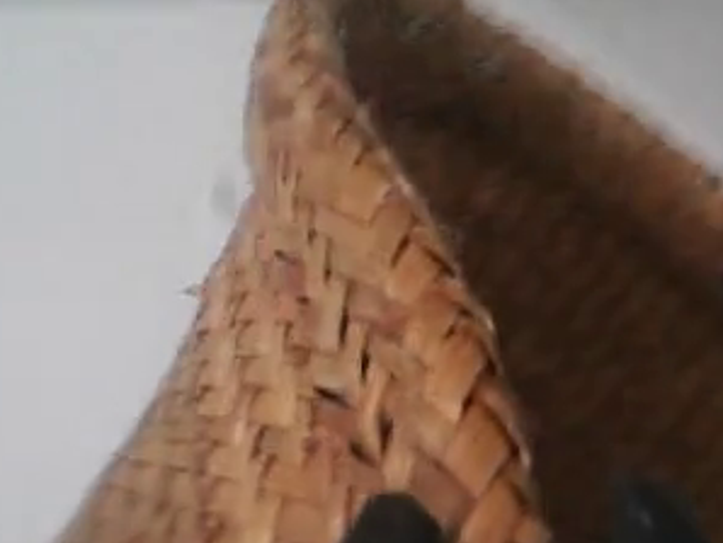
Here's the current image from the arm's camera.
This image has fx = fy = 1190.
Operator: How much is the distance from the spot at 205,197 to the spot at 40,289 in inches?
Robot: 5.0
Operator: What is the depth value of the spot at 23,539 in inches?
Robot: 19.4
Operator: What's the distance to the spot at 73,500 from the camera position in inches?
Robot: 20.2
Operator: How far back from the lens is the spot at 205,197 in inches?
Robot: 27.9
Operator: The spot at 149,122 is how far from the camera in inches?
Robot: 30.2
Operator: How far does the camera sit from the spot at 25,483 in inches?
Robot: 20.2
